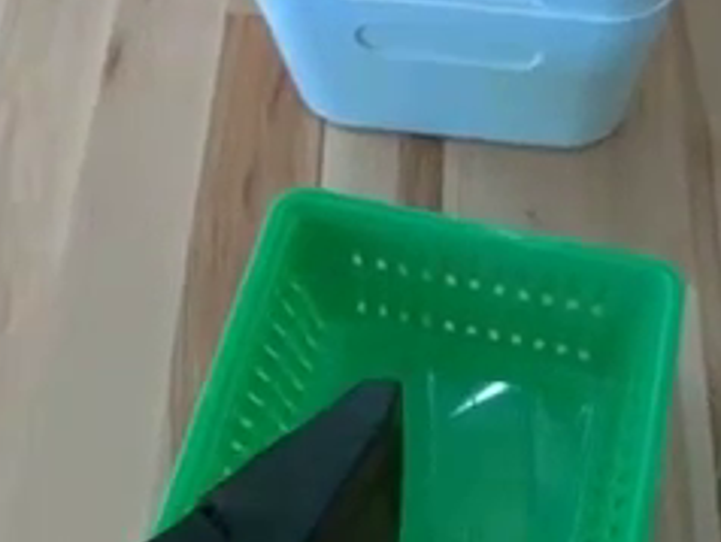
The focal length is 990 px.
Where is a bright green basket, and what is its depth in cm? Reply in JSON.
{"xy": [522, 325], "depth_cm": 29.7}
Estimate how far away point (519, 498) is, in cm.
29.8
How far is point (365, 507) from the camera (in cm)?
8.2
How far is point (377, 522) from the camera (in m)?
0.088
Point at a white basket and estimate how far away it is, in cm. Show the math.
Position in the image: (419, 68)
Opposite edges: (273, 34), (637, 75)
Apparent size = sqrt((637 - 273)^2 + (75 - 34)^2) = 366 px
True size ≈ 11.8 cm
Distance from the camera = focal length * true size / apparent size = 990 * 11.8 / 366 = 31.9 cm
